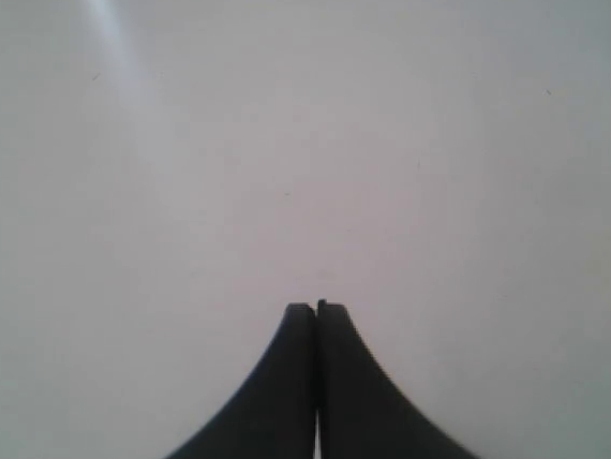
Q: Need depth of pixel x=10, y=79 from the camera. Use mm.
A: 447 mm
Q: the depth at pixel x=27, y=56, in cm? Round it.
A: 47 cm
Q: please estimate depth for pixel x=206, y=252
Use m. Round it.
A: 0.30 m
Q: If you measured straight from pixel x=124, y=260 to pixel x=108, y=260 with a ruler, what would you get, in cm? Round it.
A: 1 cm
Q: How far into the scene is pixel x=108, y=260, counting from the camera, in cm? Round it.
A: 30 cm
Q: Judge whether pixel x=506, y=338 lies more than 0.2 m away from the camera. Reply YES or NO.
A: YES
